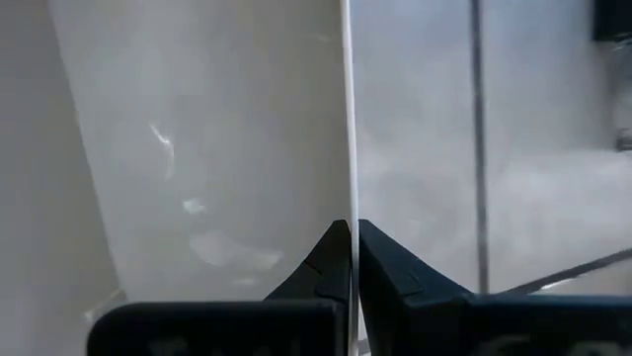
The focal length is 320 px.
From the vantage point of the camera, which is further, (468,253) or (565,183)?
(565,183)

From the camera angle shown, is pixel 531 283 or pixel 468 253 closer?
pixel 468 253

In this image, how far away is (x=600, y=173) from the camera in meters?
2.04

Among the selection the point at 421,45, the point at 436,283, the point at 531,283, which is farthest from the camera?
the point at 531,283

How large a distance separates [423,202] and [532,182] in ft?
2.62

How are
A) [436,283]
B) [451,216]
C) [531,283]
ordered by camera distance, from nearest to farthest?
[436,283], [451,216], [531,283]

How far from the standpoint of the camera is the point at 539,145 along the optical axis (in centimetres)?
178.6

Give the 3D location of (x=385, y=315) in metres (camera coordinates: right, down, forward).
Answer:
(0.014, 0.030, 0.069)

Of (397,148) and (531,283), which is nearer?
(397,148)

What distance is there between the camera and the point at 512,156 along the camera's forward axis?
1.69 metres

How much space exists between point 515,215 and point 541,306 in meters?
2.00

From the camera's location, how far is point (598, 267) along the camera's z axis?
6.711 feet

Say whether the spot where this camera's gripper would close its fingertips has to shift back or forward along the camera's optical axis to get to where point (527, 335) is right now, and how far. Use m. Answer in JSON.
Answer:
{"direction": "back", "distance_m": 0.074}

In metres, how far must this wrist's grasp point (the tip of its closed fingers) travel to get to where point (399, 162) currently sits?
1.32

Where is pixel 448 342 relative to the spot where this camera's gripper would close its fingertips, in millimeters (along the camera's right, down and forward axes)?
(7, 4, -65)

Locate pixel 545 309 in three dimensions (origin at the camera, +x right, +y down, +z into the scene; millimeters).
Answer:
(25, 14, 35)

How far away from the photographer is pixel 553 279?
1865mm

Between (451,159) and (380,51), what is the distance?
1.987 ft

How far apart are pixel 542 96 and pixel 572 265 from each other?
1.05m

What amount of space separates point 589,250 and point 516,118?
1066 mm

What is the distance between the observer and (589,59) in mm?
1928

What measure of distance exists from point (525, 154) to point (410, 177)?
0.81 metres

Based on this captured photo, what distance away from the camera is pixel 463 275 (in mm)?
1578

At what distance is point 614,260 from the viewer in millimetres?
2116

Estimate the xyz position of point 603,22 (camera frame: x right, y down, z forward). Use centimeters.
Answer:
(169.4, -94.0, 190.0)

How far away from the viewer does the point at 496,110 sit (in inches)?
63.55

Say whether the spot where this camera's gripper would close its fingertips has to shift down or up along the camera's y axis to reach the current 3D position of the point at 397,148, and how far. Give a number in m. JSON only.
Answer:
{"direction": "up", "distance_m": 0.150}
